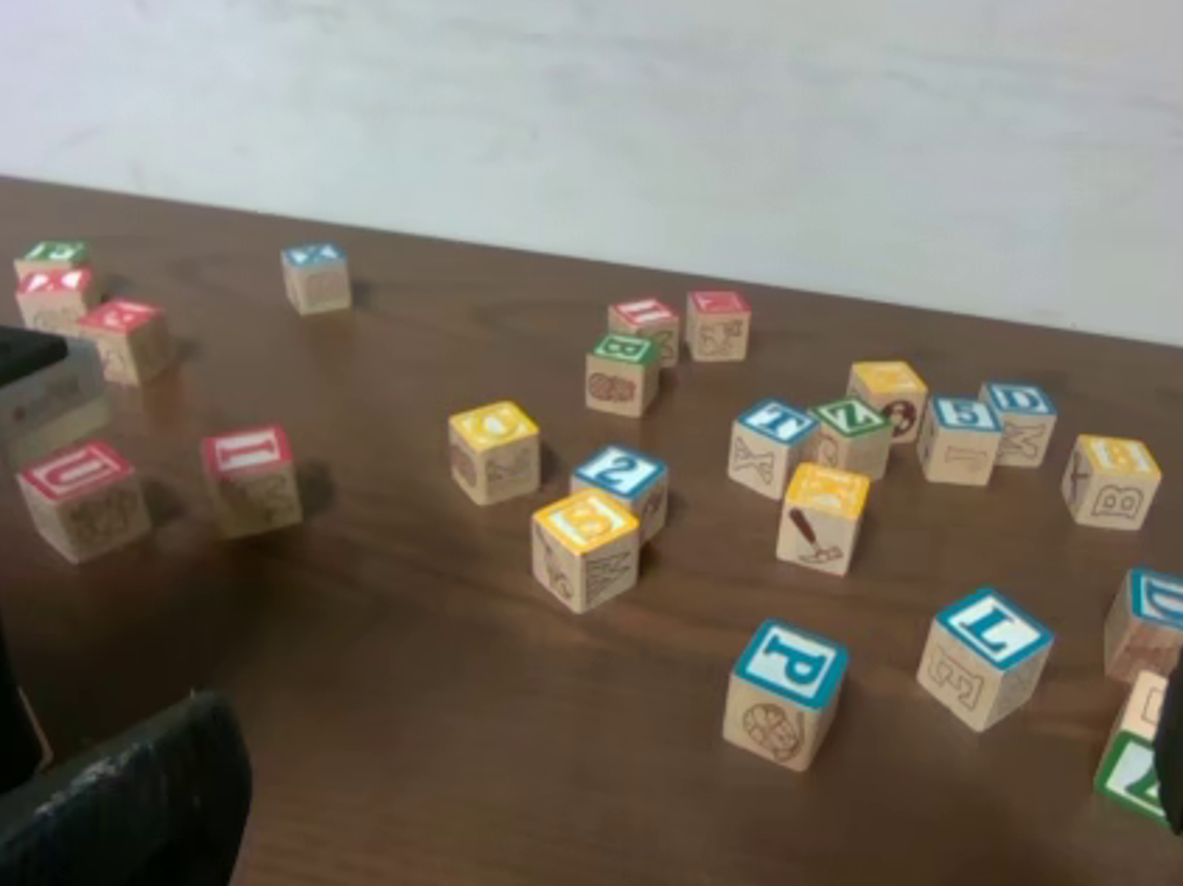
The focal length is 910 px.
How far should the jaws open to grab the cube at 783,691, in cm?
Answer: The cube at 783,691: about 3.3 centimeters.
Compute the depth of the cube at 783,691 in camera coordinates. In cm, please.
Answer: Depth: 27.9 centimeters.
